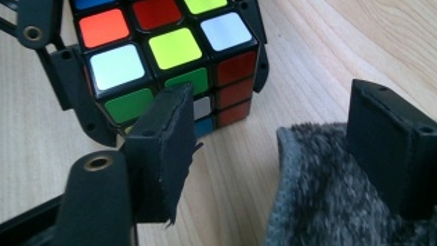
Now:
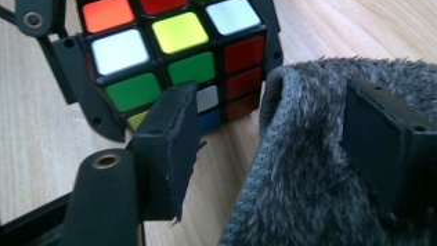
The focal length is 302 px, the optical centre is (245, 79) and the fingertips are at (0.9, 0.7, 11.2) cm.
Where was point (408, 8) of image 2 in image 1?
[434, 54]
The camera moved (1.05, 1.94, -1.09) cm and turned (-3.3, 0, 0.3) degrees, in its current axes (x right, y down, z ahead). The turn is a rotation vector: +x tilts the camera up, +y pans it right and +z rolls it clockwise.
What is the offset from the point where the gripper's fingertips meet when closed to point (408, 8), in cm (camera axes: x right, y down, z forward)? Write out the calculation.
Same point in image 1: (434, 54)
Lens distortion: small
With the camera's turn undone = (434, 54) rotated by (3.3, 0, -0.3) degrees = (435, 35)
Shift in x = 435 − 408 = 27 px
Pixels from centre = 435 − 245 = 190 px
Depth = (focal length × move right − pixels from centre × move ahead) / shift = (302 × 1.05 − 190 × (-1.09)) / 27 = (317.1 − (-207.1)) / 27 = 524.2 / 27 = 19.4 cm
Right of the camera = (x − centre x) × depth / focal length = (408 − 245) × 19.4 / 302 = 10.5 cm
Down from the camera = (y − centre y) × depth / focal length = (8 − 79) × 19.4 / 302 = -4.6 cm
From the fingertips = (right, down, depth) − fingertips = (10.5, -4.6, 19.4) − (0.9, 0.7, 11.2) = (9.6, -5.3, 8.2) cm
Between the fingers? no
